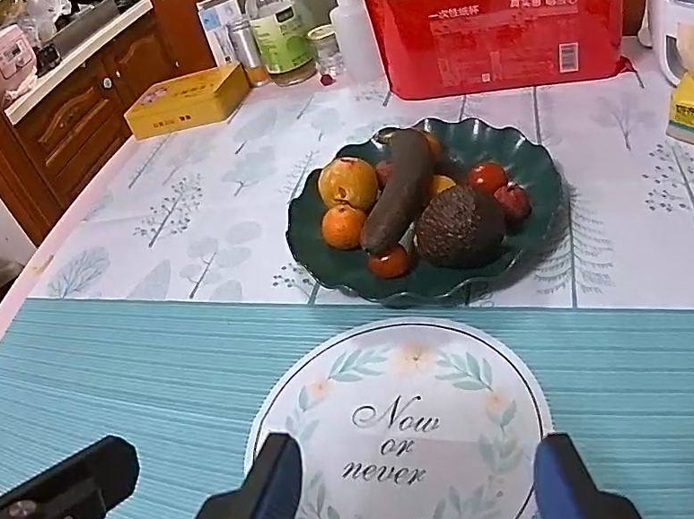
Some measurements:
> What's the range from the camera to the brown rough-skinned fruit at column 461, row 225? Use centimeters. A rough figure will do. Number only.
39
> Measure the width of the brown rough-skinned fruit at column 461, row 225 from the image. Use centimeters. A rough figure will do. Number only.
7
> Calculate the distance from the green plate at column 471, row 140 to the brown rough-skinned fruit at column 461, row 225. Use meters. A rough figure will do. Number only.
0.17
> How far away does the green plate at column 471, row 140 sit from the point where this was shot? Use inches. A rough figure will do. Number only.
21
